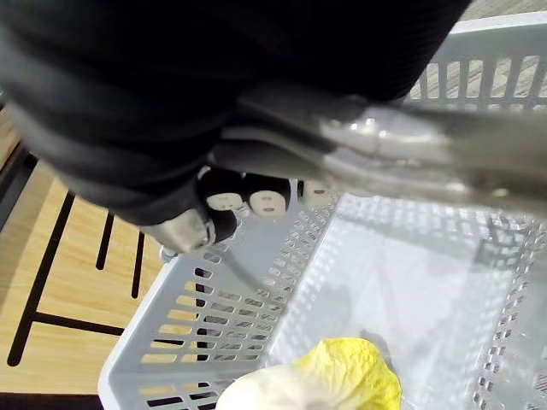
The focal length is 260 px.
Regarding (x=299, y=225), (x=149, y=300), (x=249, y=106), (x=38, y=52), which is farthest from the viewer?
(x=299, y=225)

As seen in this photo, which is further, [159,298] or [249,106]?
[159,298]

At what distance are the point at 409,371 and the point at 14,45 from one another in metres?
0.335

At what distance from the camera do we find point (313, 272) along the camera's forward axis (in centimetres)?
32.9

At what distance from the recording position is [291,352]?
1.006 ft

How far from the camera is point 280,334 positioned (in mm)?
323

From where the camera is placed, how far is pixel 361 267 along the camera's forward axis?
30.8 cm

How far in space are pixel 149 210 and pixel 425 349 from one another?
0.294 meters

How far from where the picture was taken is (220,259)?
247 millimetres

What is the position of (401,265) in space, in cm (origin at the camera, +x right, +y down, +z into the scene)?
(15.5, 5.8, 30.2)

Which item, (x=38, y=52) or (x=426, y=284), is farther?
(x=426, y=284)

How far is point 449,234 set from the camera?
286 millimetres

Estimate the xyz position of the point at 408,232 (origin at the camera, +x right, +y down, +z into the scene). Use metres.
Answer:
(0.167, 0.021, 0.310)

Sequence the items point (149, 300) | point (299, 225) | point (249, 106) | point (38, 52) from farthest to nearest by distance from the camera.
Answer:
point (299, 225), point (149, 300), point (249, 106), point (38, 52)

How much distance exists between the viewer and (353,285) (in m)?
0.298

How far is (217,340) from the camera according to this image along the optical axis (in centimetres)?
26.5

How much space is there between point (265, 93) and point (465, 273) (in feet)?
0.985

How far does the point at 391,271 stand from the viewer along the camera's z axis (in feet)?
0.994

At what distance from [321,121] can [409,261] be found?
0.289 m

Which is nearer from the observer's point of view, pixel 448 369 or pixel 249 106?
pixel 249 106

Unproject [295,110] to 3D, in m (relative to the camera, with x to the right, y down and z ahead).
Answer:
(0.007, -0.025, 0.063)

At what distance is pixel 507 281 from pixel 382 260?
112mm

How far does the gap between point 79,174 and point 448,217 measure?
337mm
